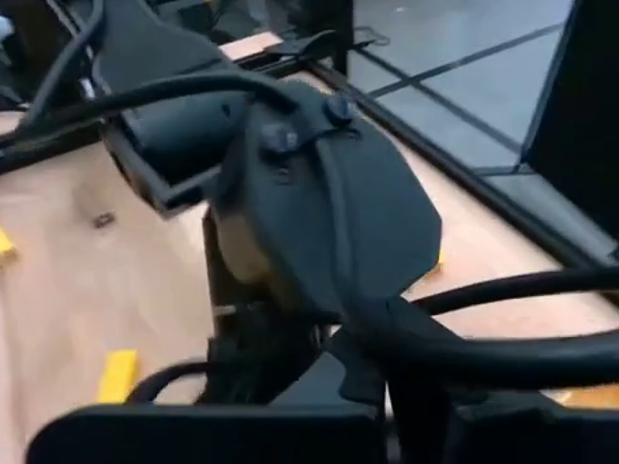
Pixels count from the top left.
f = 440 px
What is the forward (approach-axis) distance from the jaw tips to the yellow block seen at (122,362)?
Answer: 21.8 centimetres
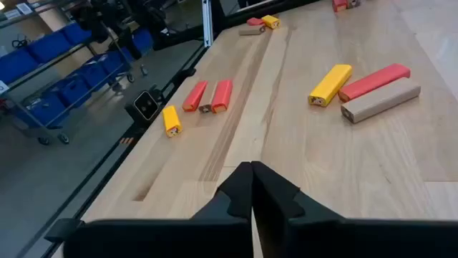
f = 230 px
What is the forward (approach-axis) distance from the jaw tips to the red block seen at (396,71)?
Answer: 17.6 centimetres
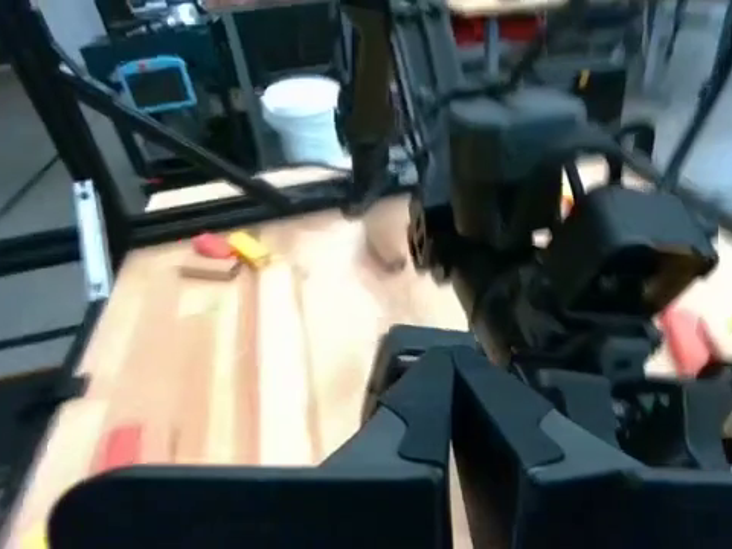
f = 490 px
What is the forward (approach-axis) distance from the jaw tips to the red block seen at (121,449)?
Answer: 21.6 centimetres
